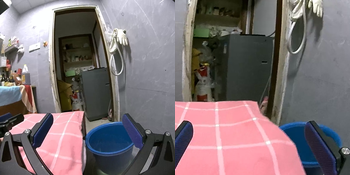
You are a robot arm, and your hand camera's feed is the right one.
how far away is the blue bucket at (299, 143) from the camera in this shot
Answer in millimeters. 561 millimeters.
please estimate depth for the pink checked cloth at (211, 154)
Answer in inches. 8.6 inches.
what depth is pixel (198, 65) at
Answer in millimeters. 1567 millimeters.
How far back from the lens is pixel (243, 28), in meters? 1.961 meters.
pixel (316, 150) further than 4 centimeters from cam Yes.
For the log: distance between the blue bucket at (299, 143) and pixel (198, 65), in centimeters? 151.8 centimeters.
